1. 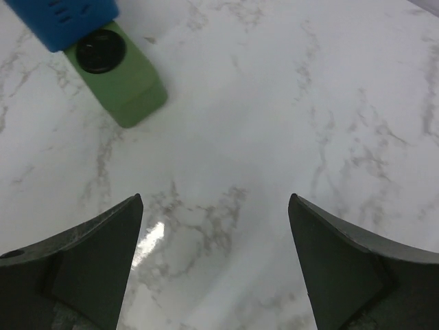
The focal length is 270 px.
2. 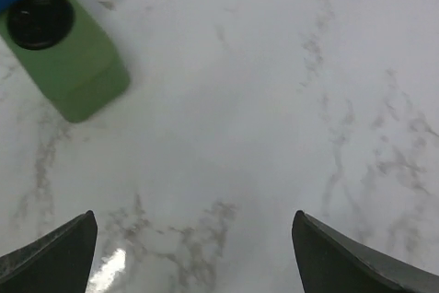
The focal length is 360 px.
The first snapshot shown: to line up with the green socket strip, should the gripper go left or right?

left

